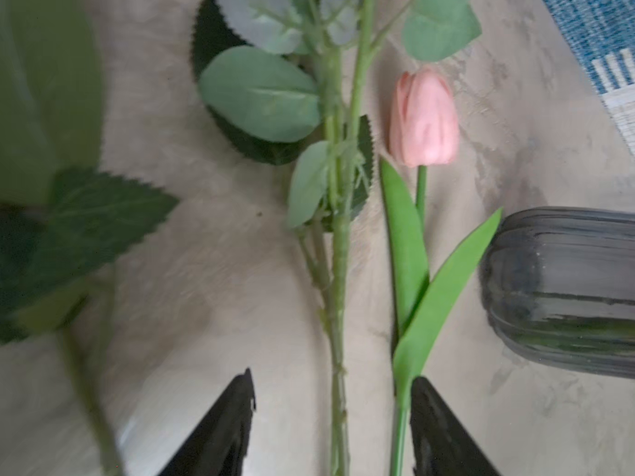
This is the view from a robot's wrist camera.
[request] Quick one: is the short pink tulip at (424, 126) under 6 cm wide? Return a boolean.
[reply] true
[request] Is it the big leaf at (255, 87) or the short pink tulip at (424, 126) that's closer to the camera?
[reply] the big leaf
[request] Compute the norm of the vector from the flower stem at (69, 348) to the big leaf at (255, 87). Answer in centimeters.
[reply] about 8.9 cm
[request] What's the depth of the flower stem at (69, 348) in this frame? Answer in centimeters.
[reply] about 8.8 cm
